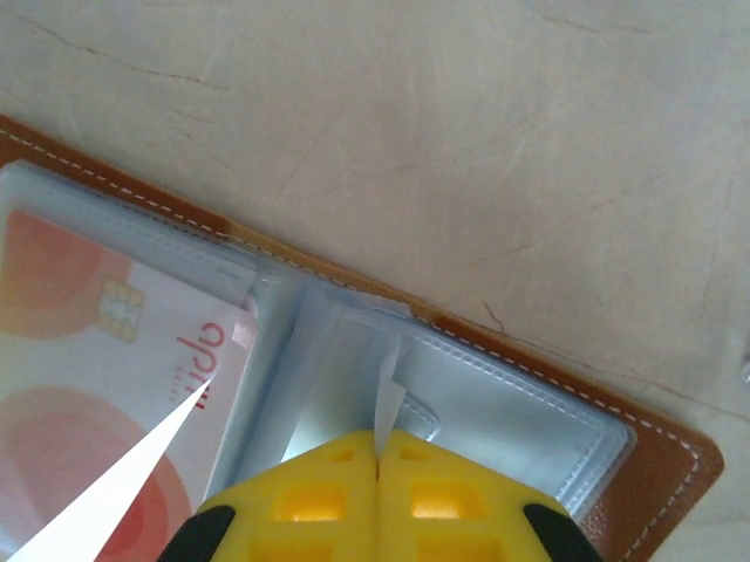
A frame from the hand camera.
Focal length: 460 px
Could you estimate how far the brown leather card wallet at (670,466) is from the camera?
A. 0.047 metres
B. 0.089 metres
B

